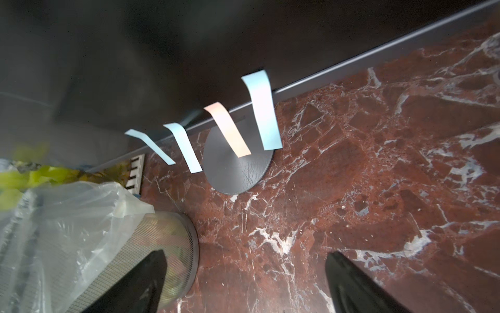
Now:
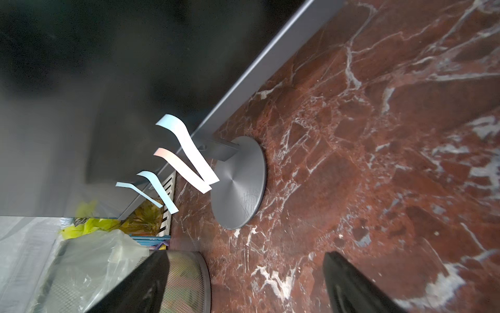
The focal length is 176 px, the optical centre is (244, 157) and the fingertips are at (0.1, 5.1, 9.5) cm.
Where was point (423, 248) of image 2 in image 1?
[408, 219]
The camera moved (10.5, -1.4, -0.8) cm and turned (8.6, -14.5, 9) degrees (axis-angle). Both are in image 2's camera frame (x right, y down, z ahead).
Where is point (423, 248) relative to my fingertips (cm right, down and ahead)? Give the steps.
Match in image 1: (408, 219)
Lens distortion: small
With the camera's turn undone = (408, 219) rotated by (-8.6, 14.5, -9) degrees = (555, 238)
Disparity in x = 555 − 423 = 132 px
Pixels from centre = 555 − 244 = 311 px
Depth = (focal length × move right − pixels from centre × move ahead) ÷ disparity = (176 × 10.5 − 311 × (-0.8)) ÷ 132 = (1848 − (-248.8)) ÷ 132 = 2096.8 ÷ 132 = 15.9 cm
Right of the camera ≈ 16.3 cm
Down from the camera ≈ 7.7 cm
Offset = (right, down, depth) − fingertips = (16.3, 7.7, 15.9) − (0.1, 5.1, 9.5) = (16.2, 2.6, 6.4) cm
Is that point where the fingertips would close? no
